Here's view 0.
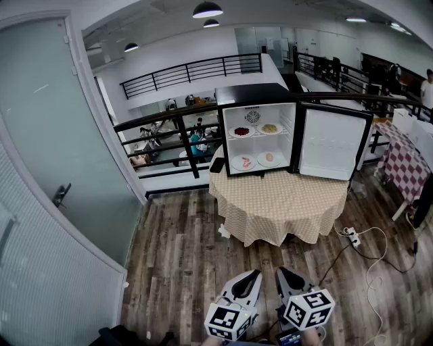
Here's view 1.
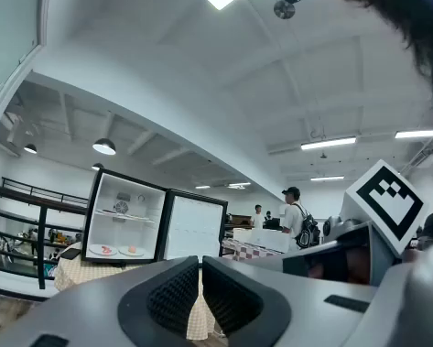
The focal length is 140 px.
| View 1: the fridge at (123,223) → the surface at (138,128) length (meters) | 3.64 |
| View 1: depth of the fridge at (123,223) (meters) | 0.75 |
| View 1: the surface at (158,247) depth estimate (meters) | 0.69 |
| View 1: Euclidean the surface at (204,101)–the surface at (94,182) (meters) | 2.39 |
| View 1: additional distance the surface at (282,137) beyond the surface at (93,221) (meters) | 3.21 |
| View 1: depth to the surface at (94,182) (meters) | 0.51 |
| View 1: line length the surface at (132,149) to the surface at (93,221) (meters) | 4.47 |
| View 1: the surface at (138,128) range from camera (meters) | 3.56 |
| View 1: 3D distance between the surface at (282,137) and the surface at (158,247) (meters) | 4.09 |
